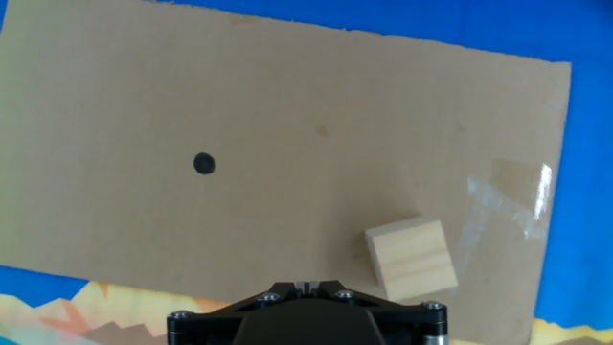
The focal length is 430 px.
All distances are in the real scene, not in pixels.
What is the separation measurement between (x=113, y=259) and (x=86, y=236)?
0.027 m

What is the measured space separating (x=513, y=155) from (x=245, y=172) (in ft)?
0.691

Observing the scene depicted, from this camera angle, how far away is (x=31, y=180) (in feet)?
1.080

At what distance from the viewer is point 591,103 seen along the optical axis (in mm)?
339

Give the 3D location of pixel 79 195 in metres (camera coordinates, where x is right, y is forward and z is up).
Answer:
(-0.176, 0.332, -0.012)

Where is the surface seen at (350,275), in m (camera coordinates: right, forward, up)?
(0.032, 0.345, -0.077)

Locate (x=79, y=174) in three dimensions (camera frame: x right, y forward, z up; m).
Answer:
(-0.177, 0.332, 0.003)

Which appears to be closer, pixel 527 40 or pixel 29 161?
pixel 29 161

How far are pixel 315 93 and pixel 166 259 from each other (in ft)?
0.572

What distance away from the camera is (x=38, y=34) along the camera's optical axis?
34.7 centimetres

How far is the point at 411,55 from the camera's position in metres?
0.347

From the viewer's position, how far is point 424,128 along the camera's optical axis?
1.119 feet

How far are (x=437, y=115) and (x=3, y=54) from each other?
1.148 feet

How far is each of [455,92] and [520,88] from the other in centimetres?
5.2

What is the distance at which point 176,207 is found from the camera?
337mm

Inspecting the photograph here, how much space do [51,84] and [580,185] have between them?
0.412 metres

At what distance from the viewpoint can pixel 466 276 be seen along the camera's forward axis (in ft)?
1.117

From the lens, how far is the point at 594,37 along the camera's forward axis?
1.140 feet

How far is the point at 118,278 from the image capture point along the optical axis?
0.335 meters
